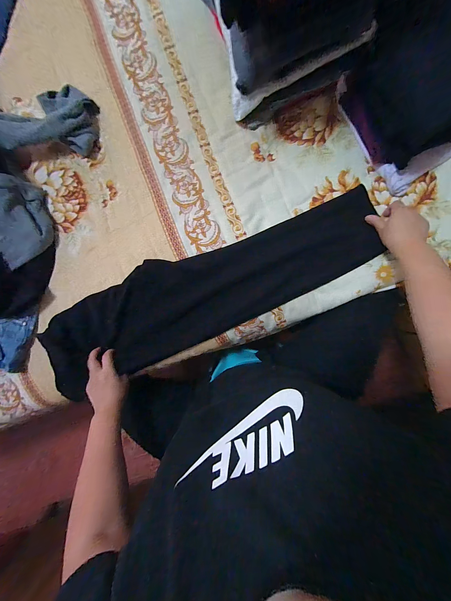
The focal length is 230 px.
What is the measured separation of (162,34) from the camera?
0.519m

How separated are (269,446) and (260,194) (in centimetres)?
48.3

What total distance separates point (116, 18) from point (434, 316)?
0.890 metres

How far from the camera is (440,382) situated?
0.986ft

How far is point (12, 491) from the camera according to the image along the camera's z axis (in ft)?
4.126

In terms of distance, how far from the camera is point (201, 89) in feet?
1.715

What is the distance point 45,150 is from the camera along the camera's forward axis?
1.860 feet

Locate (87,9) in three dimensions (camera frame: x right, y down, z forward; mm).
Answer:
(-320, -677, 534)

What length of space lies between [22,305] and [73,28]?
2.177 feet

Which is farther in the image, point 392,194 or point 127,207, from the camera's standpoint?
point 127,207

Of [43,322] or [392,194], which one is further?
[43,322]

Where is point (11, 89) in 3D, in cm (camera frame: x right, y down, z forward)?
(-52.6, -51.7, 56.3)

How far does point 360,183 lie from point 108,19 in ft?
2.245

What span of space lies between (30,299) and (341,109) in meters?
0.817

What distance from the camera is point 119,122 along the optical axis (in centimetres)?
54.0

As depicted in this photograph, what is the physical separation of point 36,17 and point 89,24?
136 millimetres

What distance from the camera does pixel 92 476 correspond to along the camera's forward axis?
0.373 metres

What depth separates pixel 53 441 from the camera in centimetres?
133.8

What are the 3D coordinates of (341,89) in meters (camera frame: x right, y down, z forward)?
(0.246, -0.447, 0.486)

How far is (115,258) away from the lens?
1.784ft
